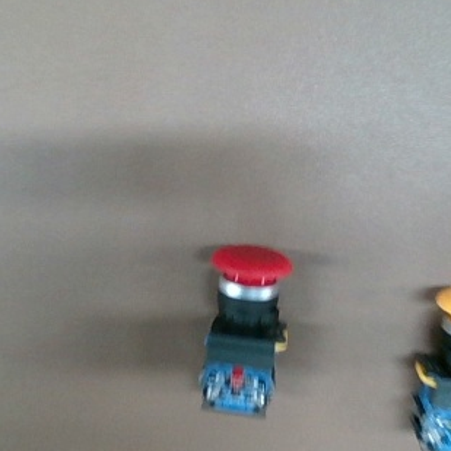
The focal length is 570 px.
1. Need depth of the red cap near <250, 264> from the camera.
10.2in
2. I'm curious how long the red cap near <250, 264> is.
1.4in
